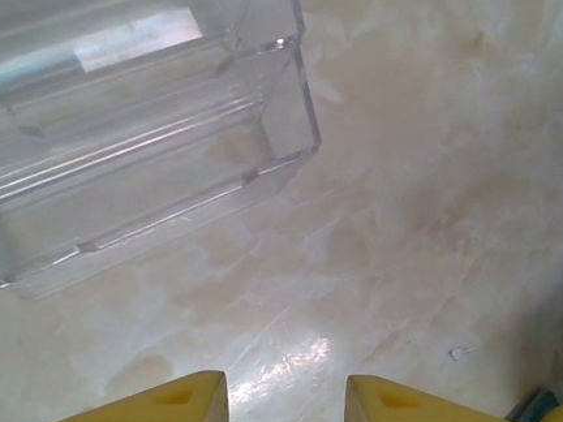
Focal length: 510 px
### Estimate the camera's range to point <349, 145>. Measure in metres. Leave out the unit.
0.221

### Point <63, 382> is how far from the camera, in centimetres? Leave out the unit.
18.3

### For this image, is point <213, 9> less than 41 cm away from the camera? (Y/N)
Y

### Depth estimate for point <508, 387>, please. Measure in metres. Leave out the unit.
0.277

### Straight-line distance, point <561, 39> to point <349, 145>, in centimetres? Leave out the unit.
14.2

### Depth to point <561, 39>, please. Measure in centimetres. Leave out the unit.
26.8

